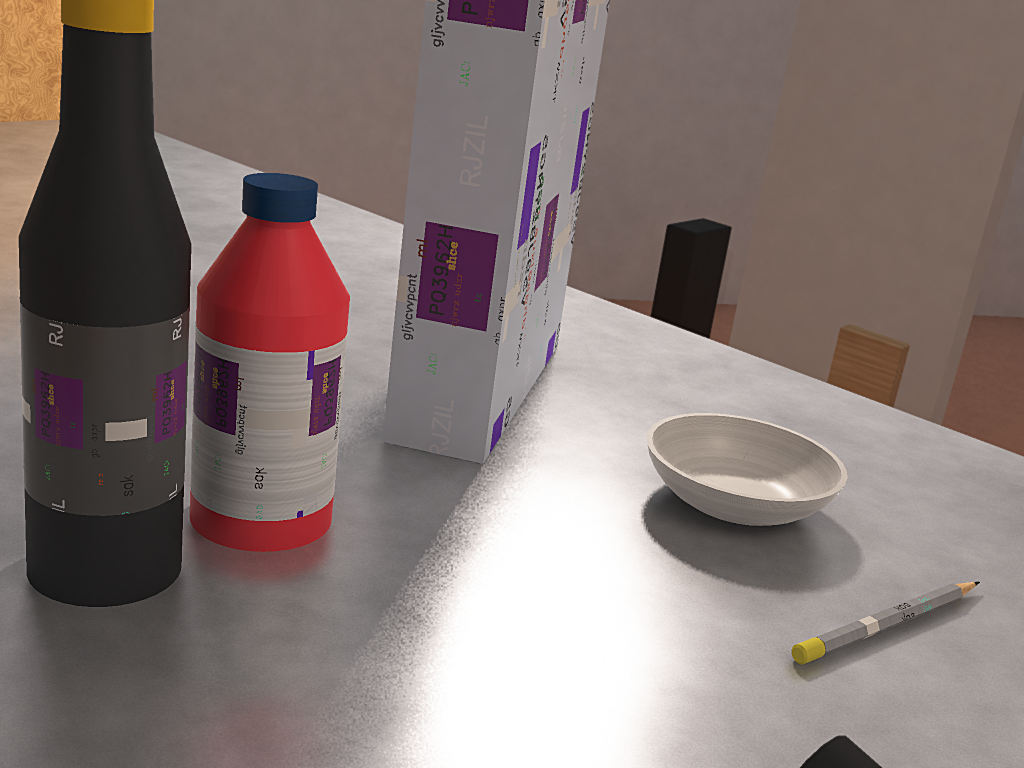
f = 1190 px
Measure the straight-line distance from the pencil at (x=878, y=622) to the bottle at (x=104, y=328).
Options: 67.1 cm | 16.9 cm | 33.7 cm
33.7 cm
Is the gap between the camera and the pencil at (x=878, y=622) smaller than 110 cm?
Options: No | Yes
Yes
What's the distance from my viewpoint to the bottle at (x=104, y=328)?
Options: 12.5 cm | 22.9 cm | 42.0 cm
42.0 cm
